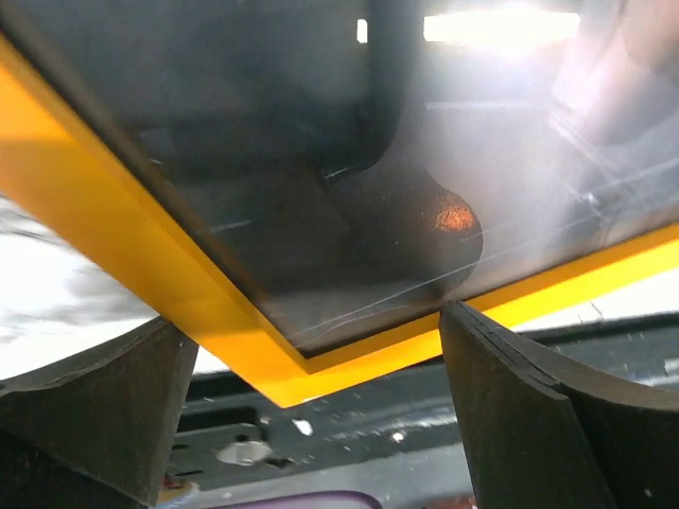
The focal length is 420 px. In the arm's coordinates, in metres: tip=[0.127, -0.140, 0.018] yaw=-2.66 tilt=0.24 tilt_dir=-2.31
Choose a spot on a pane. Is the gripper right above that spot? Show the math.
Pane: at (380, 159)
Going straight down, the gripper lands at: (324, 311)
Offset right in the picture ≈ 0.016 m
Offset up in the picture ≈ 0.061 m
Picture right, in the arm's axes = (cos(yaw), sin(yaw)) = (cos(-2.66), sin(-2.66)) = (-0.886, -0.463)
Picture up, in the arm's axes = (-sin(yaw), cos(yaw)) = (0.463, -0.886)
Move = offset right * picture right + offset up * picture up = 0.016 * (-0.886, -0.463) + 0.061 * (0.463, -0.886) = (0.014, -0.061) m
New position = tip + move = (0.127, -0.140) + (0.014, -0.061) = (0.141, -0.201) m
Distance to move = sqrt(0.014^2 + (-0.061)^2) = 0.063 m
Lined up (within 0.02 m)? 0.063 >= 0.02, so no
